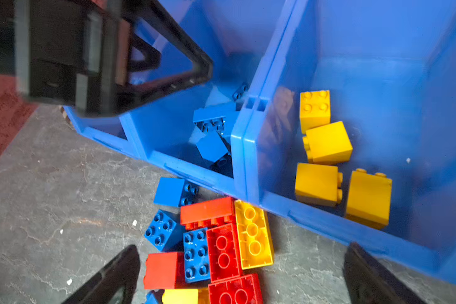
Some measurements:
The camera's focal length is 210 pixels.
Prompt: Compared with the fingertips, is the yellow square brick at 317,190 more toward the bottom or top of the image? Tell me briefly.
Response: The yellow square brick at 317,190 is closer to the top edge than the fingertips.

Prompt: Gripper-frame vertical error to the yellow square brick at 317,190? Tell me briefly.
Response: Shift 4.3 centimetres down.

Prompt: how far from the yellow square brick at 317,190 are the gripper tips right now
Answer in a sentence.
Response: From the fingertips, the distance to the yellow square brick at 317,190 comes to 13.2 centimetres.

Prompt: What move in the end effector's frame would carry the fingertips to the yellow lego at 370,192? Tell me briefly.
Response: Go 11.6 centimetres right, 3.5 centimetres down and 8.7 centimetres forward.

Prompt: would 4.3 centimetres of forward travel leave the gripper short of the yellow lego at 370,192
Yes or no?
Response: yes

